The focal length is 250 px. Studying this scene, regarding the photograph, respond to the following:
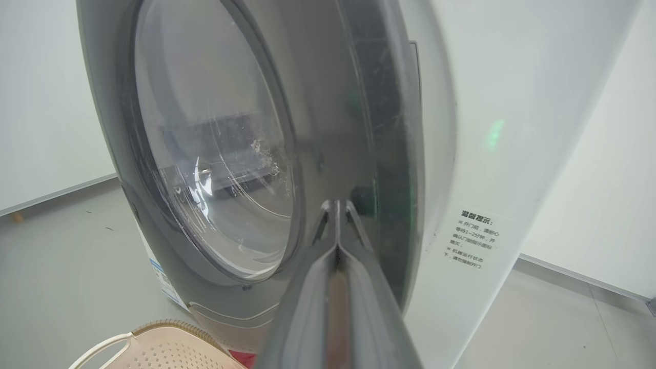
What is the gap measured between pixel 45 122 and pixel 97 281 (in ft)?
1.743

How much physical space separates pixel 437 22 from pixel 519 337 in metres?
0.796

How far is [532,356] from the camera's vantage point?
56.9 cm

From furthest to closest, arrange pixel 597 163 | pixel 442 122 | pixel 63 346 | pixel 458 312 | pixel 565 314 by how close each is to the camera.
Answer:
pixel 565 314 > pixel 597 163 > pixel 63 346 > pixel 458 312 > pixel 442 122

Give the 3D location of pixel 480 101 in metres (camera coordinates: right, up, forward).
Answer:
(0.089, 0.047, 0.144)

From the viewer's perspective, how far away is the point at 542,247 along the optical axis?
2.229 ft

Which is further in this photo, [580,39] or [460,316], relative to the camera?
[460,316]

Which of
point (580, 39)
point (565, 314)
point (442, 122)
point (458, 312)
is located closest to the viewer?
point (580, 39)

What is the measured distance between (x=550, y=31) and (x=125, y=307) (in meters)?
0.801

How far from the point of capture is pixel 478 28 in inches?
5.24

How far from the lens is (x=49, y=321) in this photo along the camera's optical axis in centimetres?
49.6

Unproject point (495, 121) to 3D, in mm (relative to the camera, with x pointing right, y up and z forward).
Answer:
(98, 36, 144)

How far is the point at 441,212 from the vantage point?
0.180m

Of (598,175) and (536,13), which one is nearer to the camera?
(536,13)

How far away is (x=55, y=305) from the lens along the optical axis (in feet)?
1.734

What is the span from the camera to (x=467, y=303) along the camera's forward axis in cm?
19.1

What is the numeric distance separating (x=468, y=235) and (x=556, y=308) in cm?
85.5

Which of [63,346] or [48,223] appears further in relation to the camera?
[48,223]

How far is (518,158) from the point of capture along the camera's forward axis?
0.473 feet

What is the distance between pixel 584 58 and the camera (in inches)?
4.58

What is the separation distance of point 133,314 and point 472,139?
0.723 metres

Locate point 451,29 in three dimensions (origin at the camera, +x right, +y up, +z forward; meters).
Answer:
(0.070, 0.086, 0.140)

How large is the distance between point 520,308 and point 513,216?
0.771 meters
